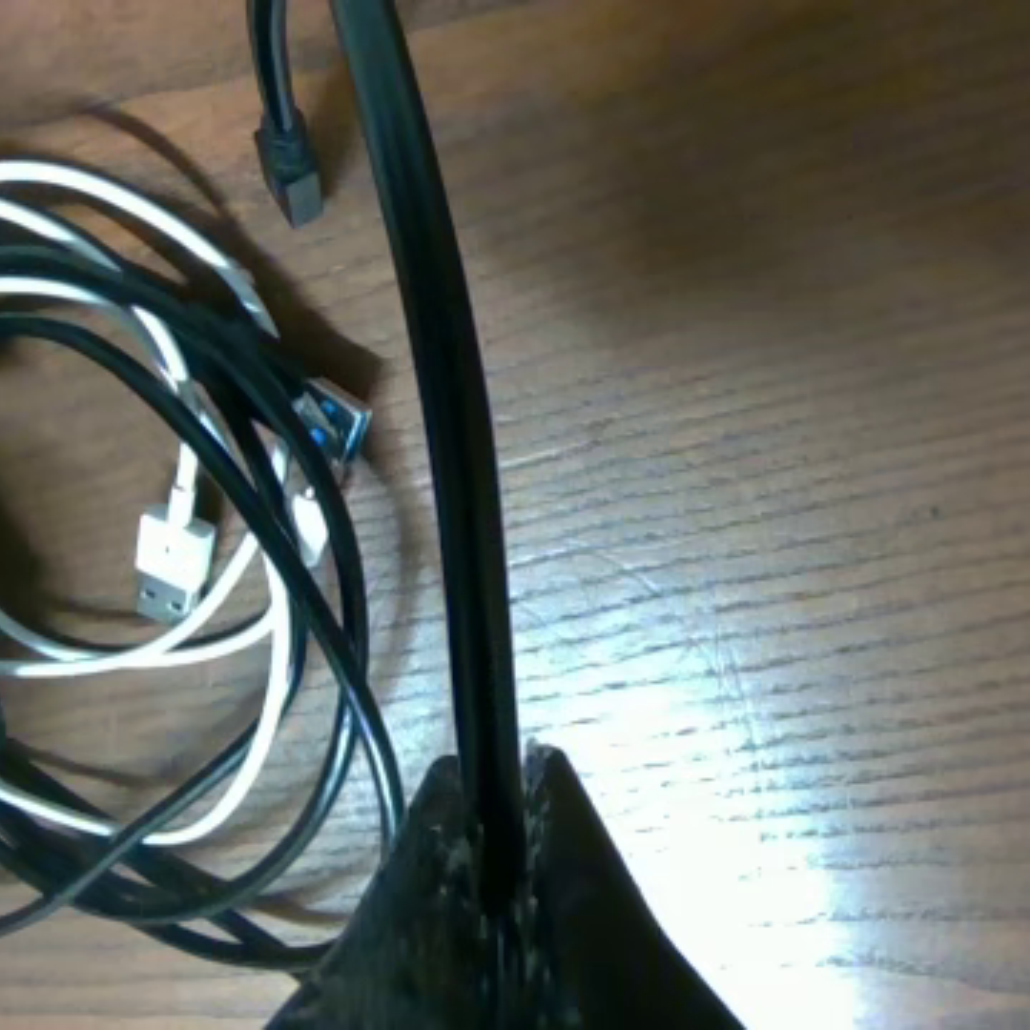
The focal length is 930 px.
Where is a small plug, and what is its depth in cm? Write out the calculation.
Location: (287, 153)
Edges: (280, 131), (304, 222)
Apparent size = √((304 − 280)² + (222 − 131)²) = 94 px
Real size ≈ 1.6 cm
Depth = focal length × real size ÷ apparent size = 930 × 1.6 ÷ 94 = 15.8 cm
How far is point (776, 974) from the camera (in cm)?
18.5
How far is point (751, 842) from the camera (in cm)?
17.9
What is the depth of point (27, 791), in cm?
21.0
